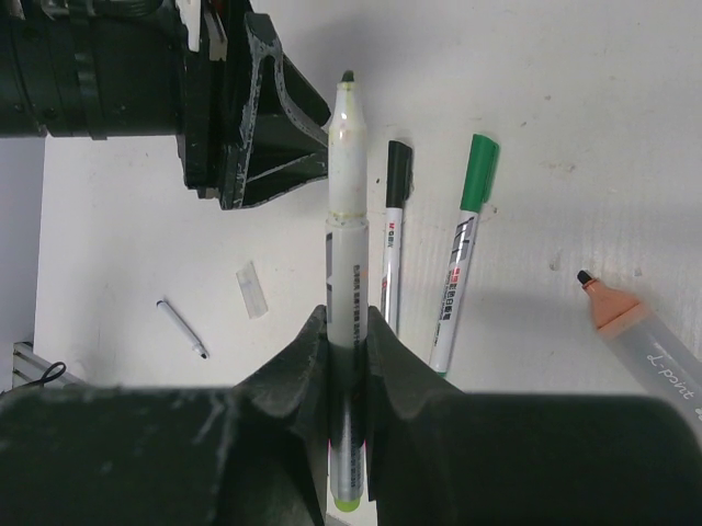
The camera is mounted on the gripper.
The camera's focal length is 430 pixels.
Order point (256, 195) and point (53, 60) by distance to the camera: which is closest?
point (53, 60)
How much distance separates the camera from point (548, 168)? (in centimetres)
around 21.9 centimeters
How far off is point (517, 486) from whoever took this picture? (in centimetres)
around 3.0 centimeters
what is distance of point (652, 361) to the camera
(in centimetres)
around 17.9 centimeters
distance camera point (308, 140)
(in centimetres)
around 23.2 centimeters
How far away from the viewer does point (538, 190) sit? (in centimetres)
around 22.1 centimeters
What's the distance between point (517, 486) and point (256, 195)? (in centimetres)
around 22.6 centimeters
